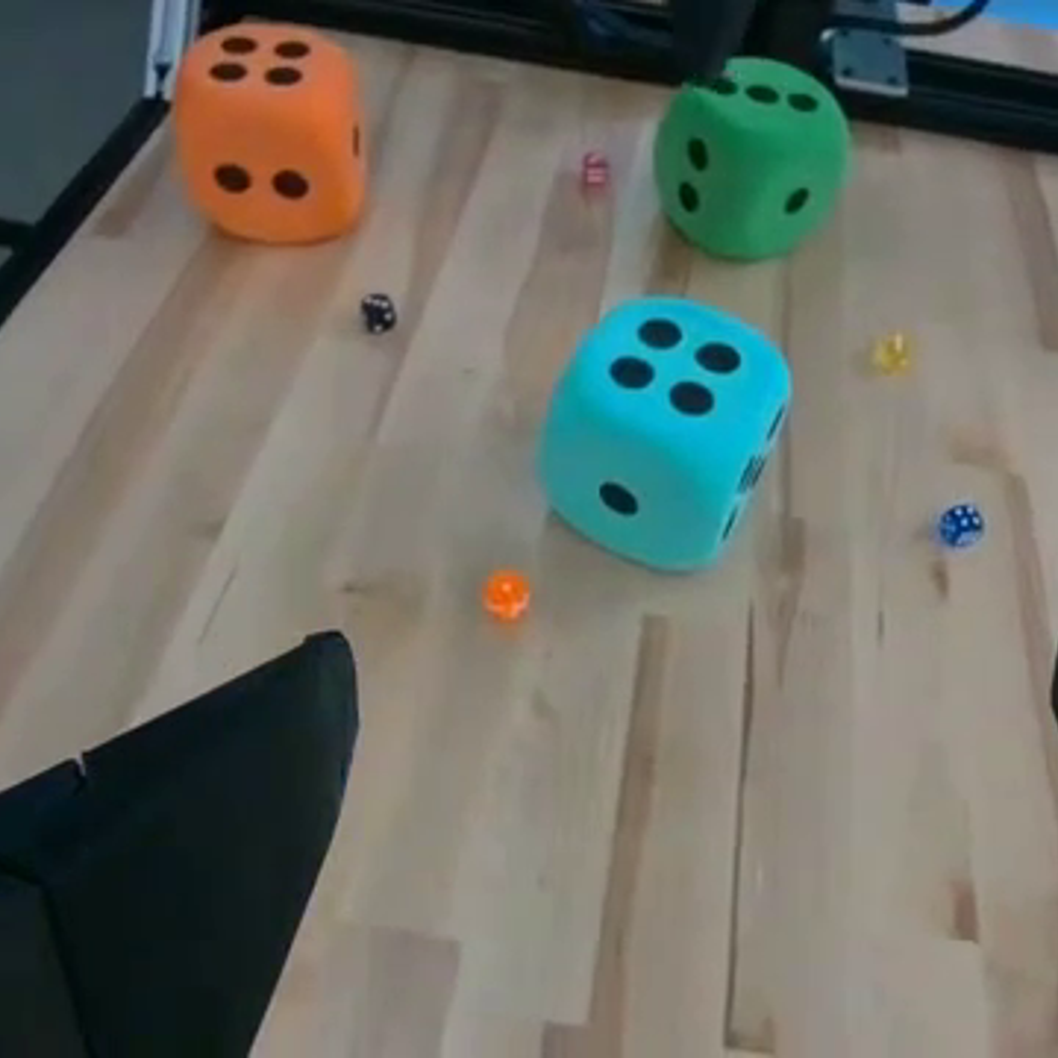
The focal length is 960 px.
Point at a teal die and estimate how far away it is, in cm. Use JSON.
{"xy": [668, 401], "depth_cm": 35.5}
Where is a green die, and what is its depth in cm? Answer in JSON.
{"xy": [753, 130], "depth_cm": 47.9}
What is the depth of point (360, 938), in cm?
30.7
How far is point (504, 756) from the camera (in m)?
0.349
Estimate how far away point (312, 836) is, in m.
0.094
